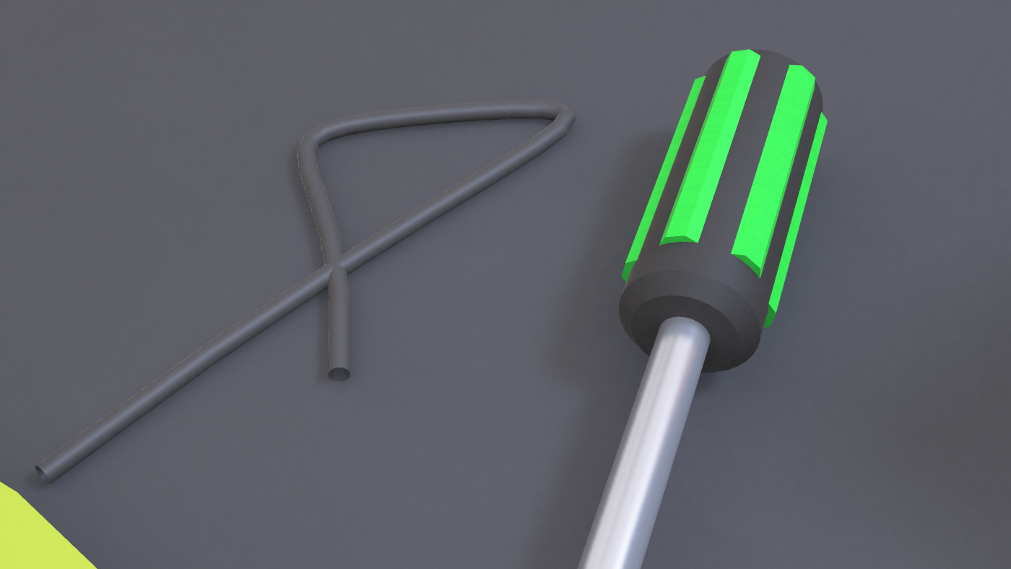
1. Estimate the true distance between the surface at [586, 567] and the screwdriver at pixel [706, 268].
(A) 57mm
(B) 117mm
A
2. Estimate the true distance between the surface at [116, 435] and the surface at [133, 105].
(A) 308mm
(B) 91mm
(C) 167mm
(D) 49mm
B
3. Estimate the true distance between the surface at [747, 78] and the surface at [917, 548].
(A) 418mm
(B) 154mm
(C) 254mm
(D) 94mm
D
